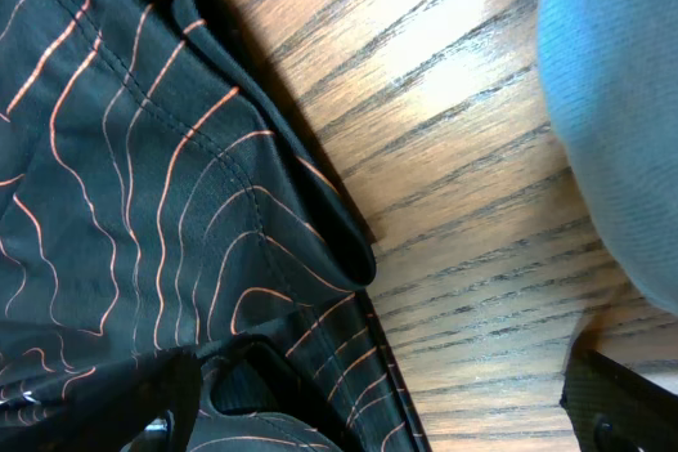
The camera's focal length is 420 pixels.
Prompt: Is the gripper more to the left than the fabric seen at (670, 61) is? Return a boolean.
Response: True

